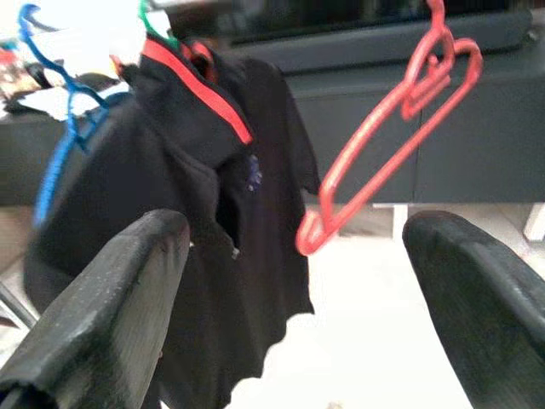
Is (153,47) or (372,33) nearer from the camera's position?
(153,47)

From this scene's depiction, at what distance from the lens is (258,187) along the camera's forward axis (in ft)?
1.455

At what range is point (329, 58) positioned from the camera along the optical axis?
0.905 meters

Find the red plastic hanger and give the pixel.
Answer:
[387,137]

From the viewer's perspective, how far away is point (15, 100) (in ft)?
3.692

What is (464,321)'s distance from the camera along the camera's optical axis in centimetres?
7.5

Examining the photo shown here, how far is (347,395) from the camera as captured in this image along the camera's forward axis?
813mm

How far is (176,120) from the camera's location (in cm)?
28.5

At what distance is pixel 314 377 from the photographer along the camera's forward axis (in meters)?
0.855

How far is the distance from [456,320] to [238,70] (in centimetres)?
33.7

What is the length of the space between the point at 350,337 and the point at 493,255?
92.5 centimetres

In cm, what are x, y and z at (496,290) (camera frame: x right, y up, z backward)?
(4.1, -1.6, -6.4)

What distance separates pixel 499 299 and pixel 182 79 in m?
0.271

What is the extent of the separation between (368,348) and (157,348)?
915 millimetres

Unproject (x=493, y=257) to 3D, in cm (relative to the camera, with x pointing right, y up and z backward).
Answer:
(4.4, -1.0, -6.9)

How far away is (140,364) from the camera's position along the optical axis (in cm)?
6.9

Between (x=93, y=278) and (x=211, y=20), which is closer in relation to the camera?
(x=93, y=278)
